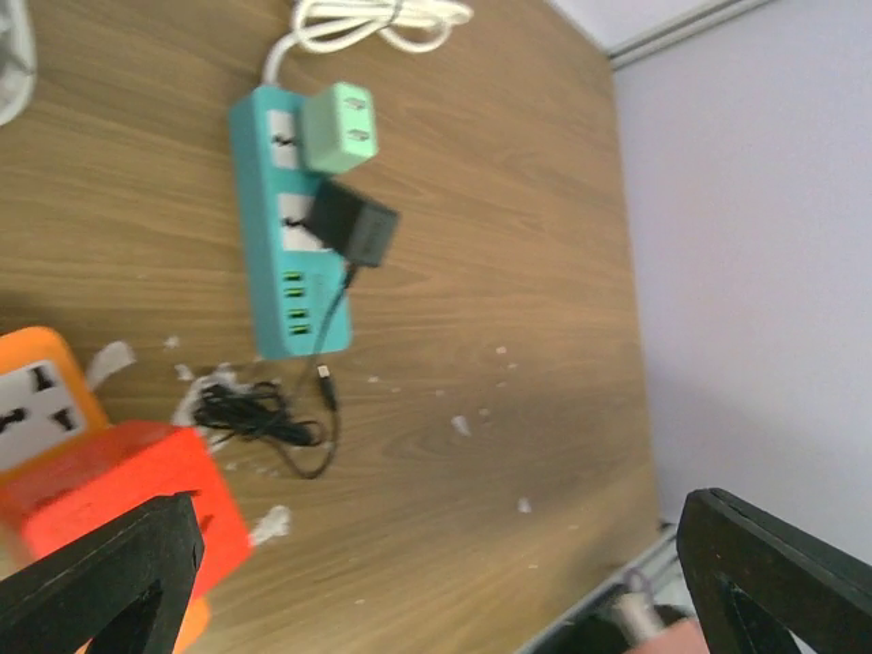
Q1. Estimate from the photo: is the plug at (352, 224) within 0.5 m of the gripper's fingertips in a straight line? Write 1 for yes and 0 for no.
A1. 1

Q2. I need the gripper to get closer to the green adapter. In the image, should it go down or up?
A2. up

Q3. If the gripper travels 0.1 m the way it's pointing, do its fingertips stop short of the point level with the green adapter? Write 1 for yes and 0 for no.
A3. 1

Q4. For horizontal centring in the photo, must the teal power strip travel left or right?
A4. right

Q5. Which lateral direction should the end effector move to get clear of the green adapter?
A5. right

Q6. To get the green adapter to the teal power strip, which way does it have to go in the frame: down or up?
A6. down

